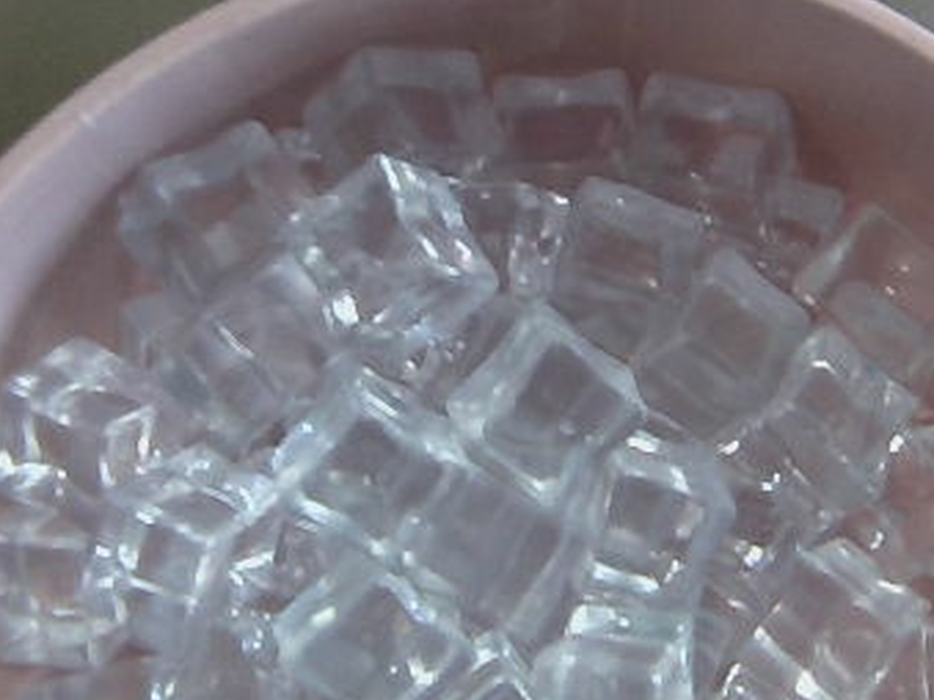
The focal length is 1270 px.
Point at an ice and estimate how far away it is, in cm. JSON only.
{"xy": [199, 210], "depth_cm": 20.5}
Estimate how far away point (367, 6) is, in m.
0.173
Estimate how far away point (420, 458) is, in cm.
20.5
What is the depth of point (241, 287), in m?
0.203
